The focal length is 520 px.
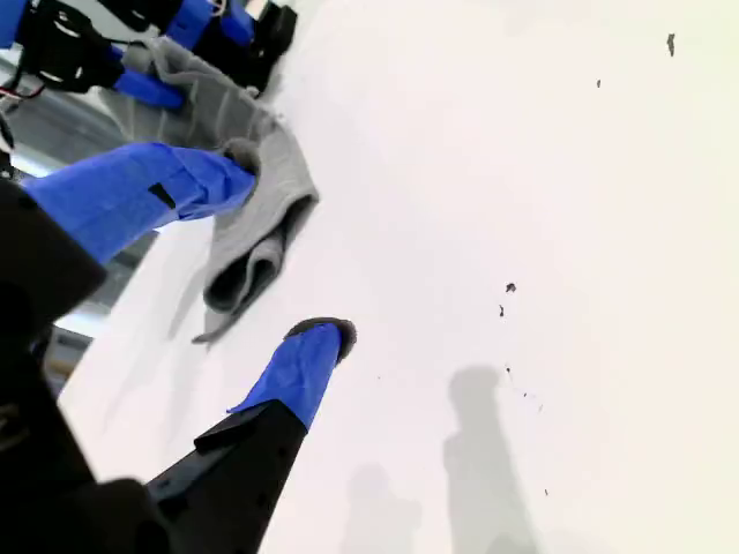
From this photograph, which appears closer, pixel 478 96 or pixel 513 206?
pixel 513 206

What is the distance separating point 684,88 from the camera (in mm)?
165

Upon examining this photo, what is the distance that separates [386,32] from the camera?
41.8 cm

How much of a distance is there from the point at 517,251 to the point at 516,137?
2.31 inches

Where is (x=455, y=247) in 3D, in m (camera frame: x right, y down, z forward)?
(0.035, -0.012, 0.220)

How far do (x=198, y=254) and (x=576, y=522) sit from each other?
52.4 cm

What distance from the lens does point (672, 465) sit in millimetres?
120

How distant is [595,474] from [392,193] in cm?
18.8

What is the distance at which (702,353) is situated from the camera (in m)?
0.13

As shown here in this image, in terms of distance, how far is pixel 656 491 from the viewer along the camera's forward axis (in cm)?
12.1

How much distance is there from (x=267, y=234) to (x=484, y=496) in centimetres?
27.9

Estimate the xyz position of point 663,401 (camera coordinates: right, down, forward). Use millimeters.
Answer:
(71, 31, 128)

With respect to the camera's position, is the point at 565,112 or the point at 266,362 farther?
the point at 266,362

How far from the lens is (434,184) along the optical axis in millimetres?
256

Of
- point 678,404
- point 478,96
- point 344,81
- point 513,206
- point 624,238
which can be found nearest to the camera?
point 678,404

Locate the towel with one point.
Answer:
[249,219]

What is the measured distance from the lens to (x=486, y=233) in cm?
20.8

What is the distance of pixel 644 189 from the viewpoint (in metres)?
0.16
